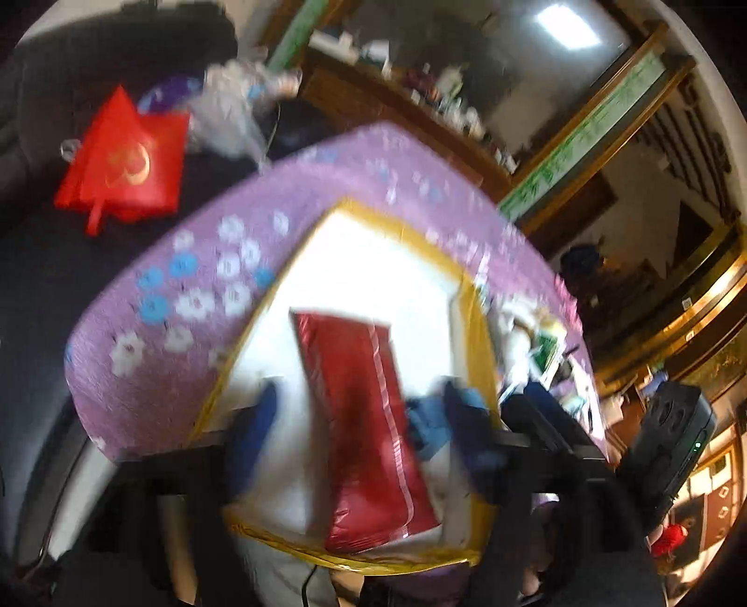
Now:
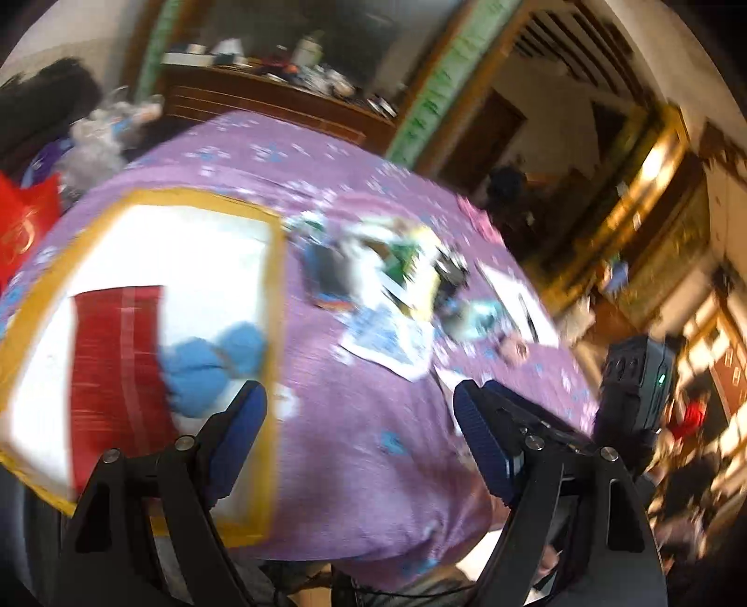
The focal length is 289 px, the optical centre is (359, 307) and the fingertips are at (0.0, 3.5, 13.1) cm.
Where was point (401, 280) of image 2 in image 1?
[543, 369]
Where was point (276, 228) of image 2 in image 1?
[465, 286]
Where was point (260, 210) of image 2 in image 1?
[450, 261]
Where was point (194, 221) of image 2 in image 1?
[392, 251]
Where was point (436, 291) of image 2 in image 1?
[553, 379]
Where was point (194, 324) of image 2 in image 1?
[410, 370]
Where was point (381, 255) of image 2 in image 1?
[530, 340]
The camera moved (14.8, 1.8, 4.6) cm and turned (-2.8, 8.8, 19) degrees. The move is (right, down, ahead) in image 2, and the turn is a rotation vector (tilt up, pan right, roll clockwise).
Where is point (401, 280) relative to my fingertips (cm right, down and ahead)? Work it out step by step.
Match in image 1: (543, 369)
Lens distortion: too large to triangulate
Depth by eye ≈ 28.9 cm
Right of the camera = (x − centre x) × depth / focal length = (401 − 359) × 28.9 / 289 = 4.2 cm
Down from the camera = (y − centre y) × depth / focal length = (280 − 307) × 28.9 / 289 = -2.7 cm
From the fingertips = (right, down, depth) − fingertips = (4.2, -2.7, 28.9) − (0.0, 3.5, 13.1) = (4.2, -6.2, 15.8) cm
Would the fingertips close on that exact spot? no
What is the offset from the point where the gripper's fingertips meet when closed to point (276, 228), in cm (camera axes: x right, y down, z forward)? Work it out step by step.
Match in image 1: (465, 286)
Lens distortion: too large to triangulate
Depth by eye ≈ 27.2 cm
Right of the camera ≈ -8.3 cm
Down from the camera ≈ -7.9 cm
From the fingertips = (right, down, depth) − fingertips = (-8.3, -7.9, 27.2) − (0.0, 3.5, 13.1) = (-8.3, -11.4, 14.1) cm
Would the fingertips close on that exact spot? no
